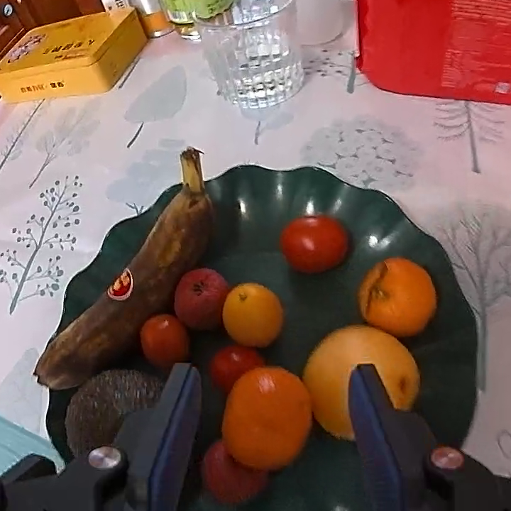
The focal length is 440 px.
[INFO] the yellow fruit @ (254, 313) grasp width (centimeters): 3
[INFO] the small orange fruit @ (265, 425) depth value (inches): 7
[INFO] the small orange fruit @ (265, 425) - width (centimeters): 4
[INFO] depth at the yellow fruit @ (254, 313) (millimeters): 213
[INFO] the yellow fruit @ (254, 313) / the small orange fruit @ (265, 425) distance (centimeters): 6
